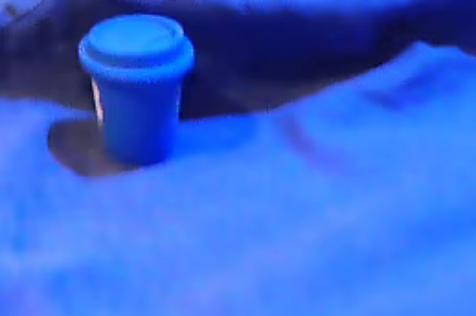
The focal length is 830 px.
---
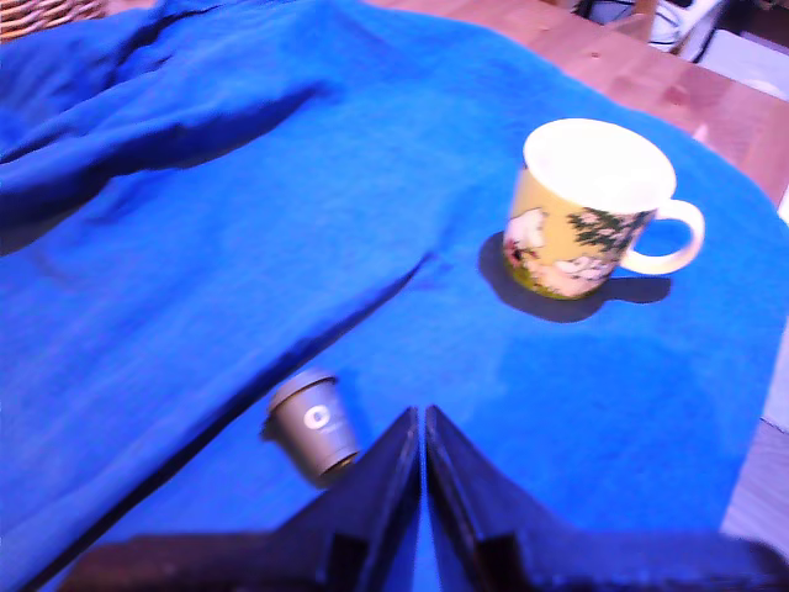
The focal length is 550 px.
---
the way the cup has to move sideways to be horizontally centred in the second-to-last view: right.
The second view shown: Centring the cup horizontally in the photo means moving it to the left.
